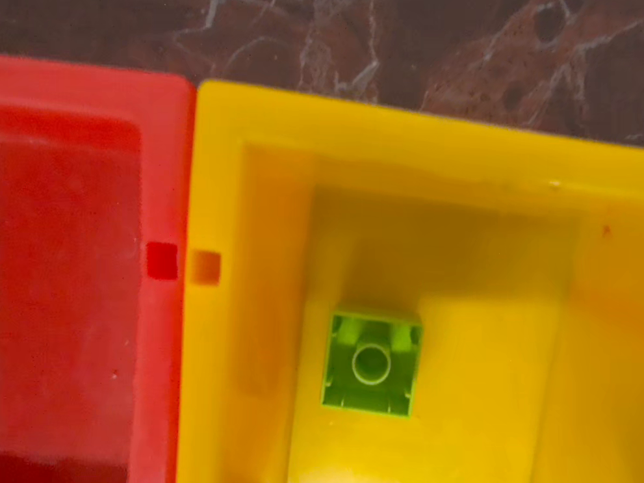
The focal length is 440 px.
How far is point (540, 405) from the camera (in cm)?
17.1
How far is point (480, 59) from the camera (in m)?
0.159
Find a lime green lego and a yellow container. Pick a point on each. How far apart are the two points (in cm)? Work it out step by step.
Lime green lego: pixel (374, 342), depth ≈ 14.3 cm
Yellow container: pixel (574, 261), depth ≈ 16.1 cm
Gap across the image ≈ 7.7 cm
Depth gap = 16.1 - 14.3 = 1.8 cm
Distance = √(gap across the image² + depth gap²) = √(7.7² + 1.8²) = 7.9 cm
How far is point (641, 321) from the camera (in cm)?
11.5
